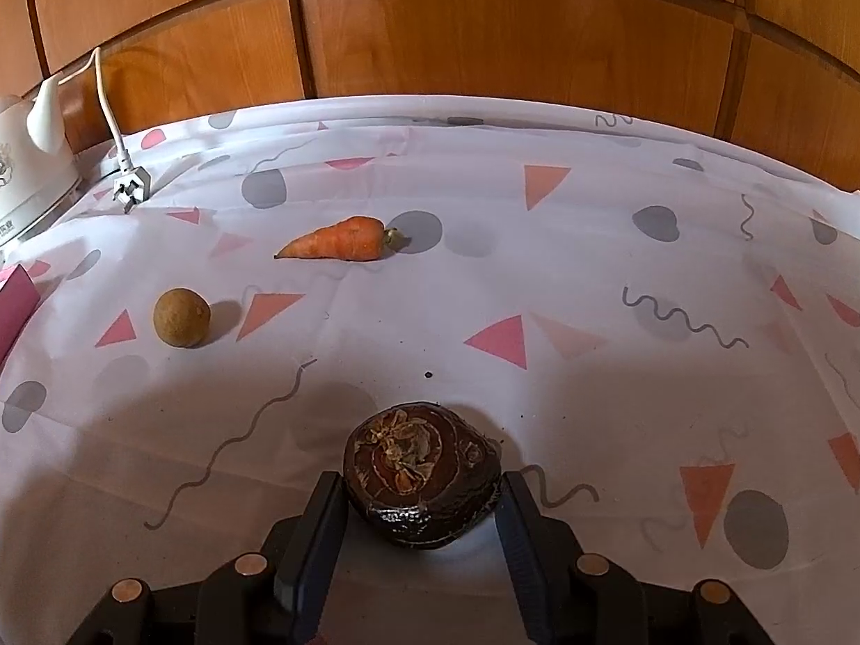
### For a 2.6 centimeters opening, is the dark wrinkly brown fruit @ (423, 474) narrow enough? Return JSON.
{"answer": false}

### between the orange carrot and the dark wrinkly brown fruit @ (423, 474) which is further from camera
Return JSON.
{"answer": "orange carrot"}

